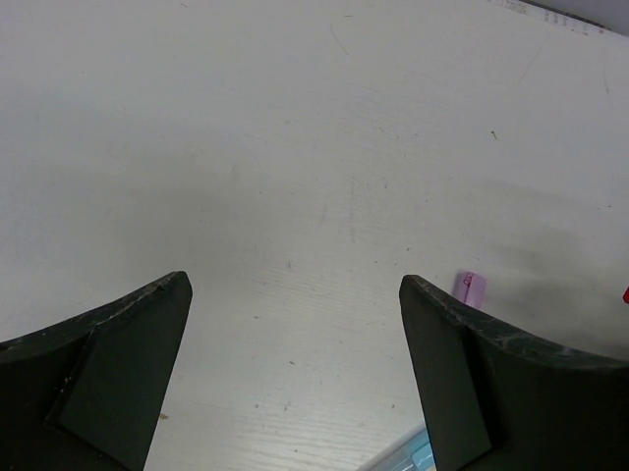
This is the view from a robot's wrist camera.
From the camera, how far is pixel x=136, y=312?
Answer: 10.6 cm from the camera.
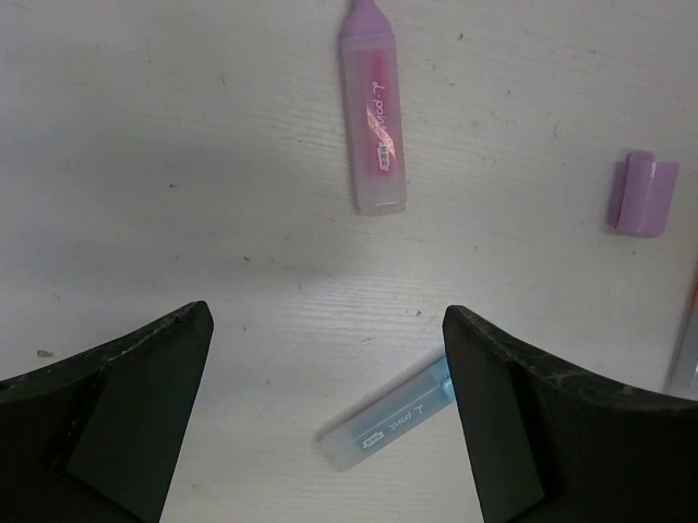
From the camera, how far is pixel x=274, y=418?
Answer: 23.1 cm from the camera.
